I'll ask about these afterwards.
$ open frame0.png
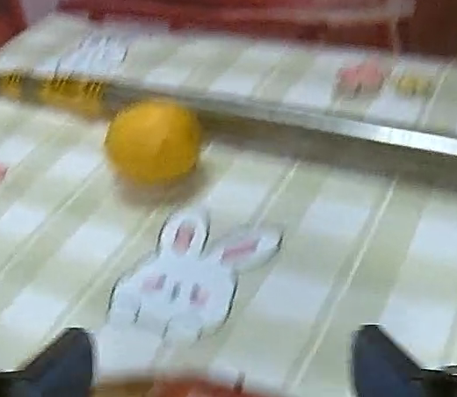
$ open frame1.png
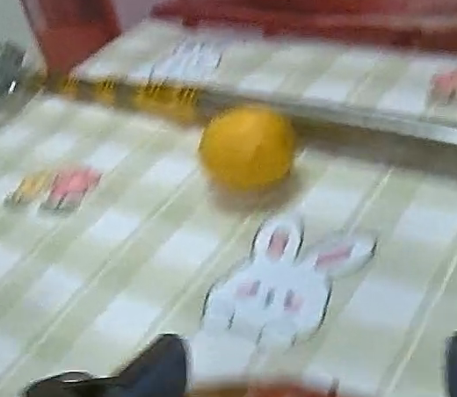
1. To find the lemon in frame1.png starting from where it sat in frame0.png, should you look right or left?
right
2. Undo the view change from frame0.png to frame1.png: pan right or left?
right
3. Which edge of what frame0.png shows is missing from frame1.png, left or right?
right
